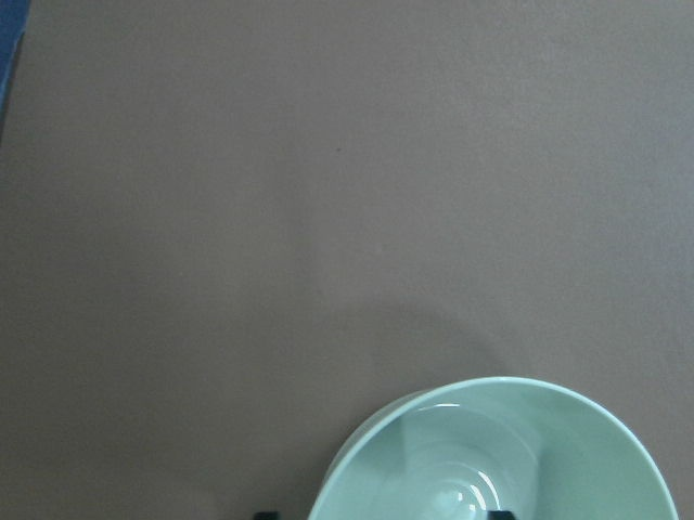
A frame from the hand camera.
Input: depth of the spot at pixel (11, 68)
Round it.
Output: About 7 in
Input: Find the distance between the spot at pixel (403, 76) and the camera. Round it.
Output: About 8 in
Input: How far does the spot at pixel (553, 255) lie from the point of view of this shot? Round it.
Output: About 8 in
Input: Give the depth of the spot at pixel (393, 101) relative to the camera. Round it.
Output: About 8 in
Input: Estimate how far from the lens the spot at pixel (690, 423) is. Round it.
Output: About 8 in
